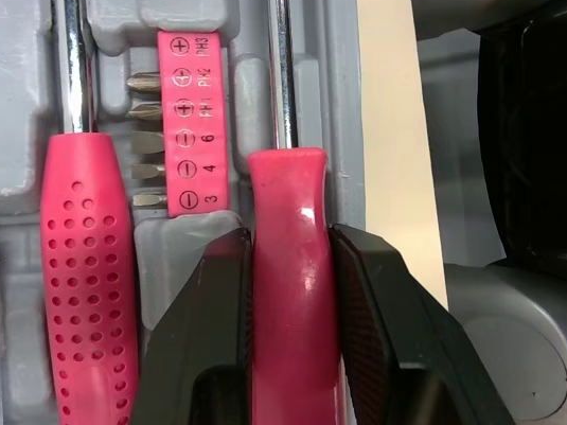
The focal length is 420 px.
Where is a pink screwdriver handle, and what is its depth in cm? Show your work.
Location: (87, 247)
Edge pixels: (44, 299), (133, 293)
Apparent span = sqrt((133 - 44)**2 + (299 - 293)**2) = 89 px
True span ~ 2.2 cm
Distance from the camera = focal length * true span / apparent span = 420 * 2.2 / 89 = 10.4 cm
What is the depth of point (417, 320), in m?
0.063
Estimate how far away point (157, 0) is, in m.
0.108
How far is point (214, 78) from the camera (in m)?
0.109
